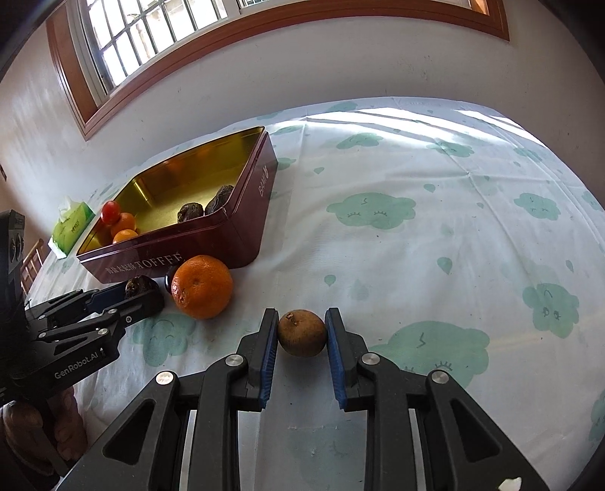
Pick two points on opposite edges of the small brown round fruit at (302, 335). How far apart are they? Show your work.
Real span ≈ 2.3 cm
Opposite edges: (302, 309), (302, 357)
Apparent span = 357 − 309 = 48 px
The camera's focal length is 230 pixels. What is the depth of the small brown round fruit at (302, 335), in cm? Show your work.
Depth = focal length × real span / apparent span = 230 × 2.3 / 48 = 11.0 cm
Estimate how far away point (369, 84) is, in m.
0.452
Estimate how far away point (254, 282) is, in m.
0.159
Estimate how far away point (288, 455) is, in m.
0.083
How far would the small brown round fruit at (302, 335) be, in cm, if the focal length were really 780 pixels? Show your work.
Depth = focal length × real span / apparent span = 780 × 2.3 / 48 = 37.4 cm
